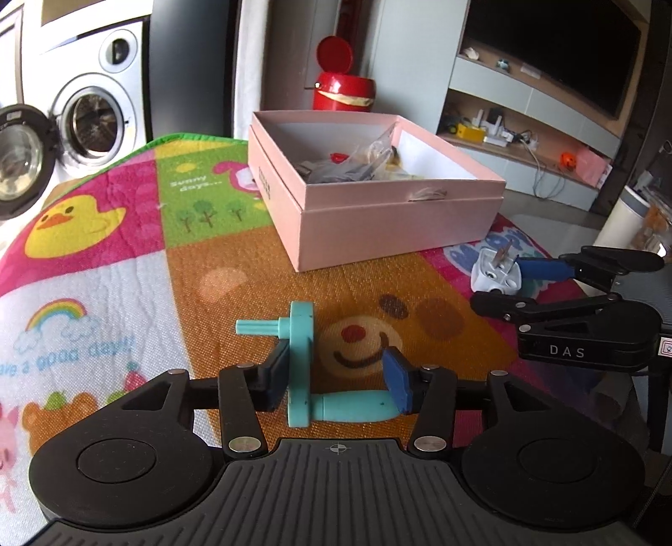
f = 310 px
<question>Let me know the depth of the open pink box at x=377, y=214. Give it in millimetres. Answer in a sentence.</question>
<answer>From where the picture was taken, the open pink box at x=377, y=214 is about 215 mm away.</answer>
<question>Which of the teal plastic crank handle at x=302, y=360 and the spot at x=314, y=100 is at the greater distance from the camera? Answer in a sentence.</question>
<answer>Comparing the teal plastic crank handle at x=302, y=360 with the spot at x=314, y=100, the object at greater depth is the spot at x=314, y=100.</answer>
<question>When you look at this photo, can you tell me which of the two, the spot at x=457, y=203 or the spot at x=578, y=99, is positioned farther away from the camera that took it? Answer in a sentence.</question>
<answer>As for the spot at x=457, y=203 and the spot at x=578, y=99, the farther away is the spot at x=578, y=99.</answer>
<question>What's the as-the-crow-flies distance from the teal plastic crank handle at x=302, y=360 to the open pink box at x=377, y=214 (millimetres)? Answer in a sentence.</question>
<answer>In the real scene, the teal plastic crank handle at x=302, y=360 and the open pink box at x=377, y=214 are separated by 122 mm, point to point.</answer>
